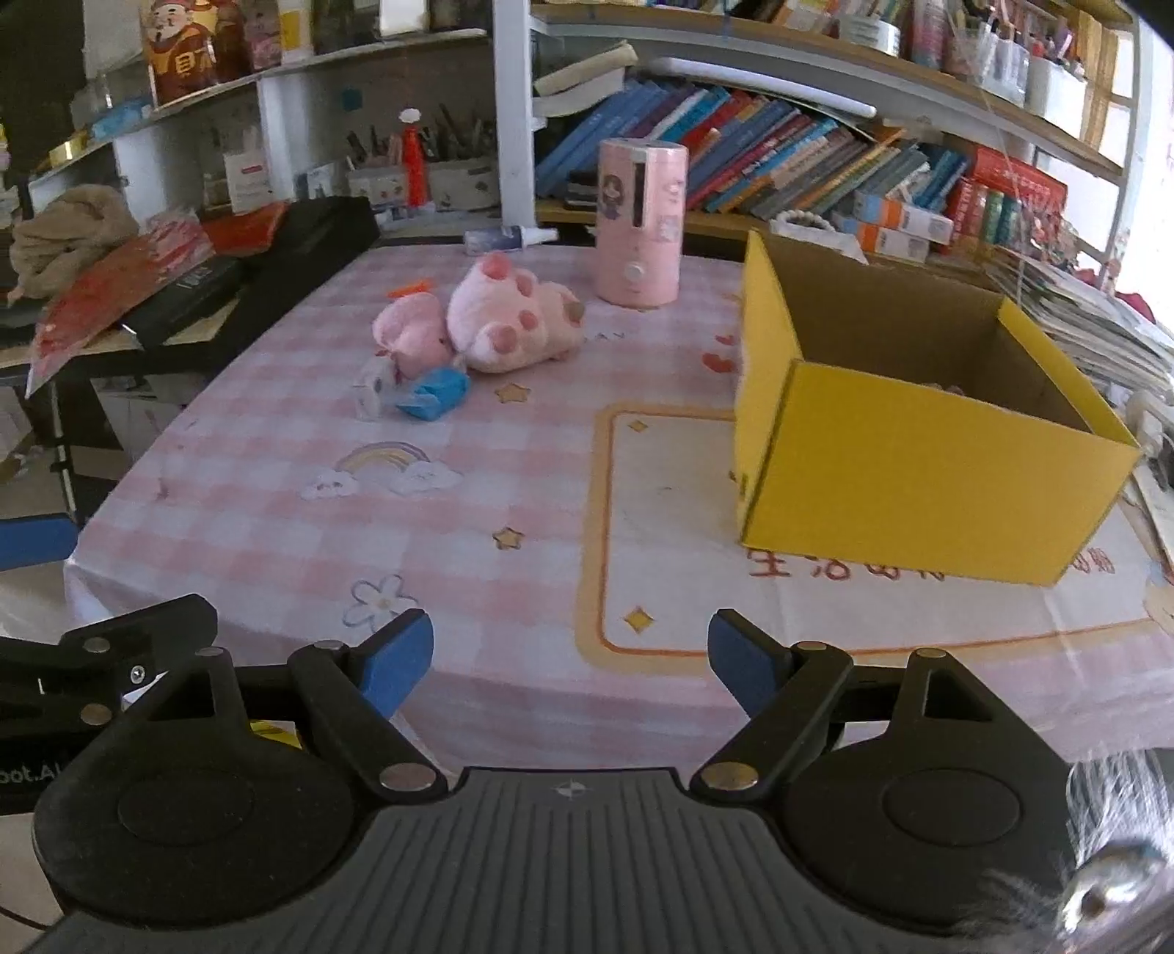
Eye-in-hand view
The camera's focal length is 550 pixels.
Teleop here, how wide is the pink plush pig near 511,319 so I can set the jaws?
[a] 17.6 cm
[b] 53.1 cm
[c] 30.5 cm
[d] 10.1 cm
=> [d]
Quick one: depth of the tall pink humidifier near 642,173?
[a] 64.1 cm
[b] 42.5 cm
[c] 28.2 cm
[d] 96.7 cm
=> [b]
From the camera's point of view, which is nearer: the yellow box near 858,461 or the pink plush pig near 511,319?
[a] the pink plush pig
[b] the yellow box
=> [b]
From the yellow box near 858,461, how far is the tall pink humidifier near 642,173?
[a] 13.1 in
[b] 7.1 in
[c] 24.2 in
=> [a]
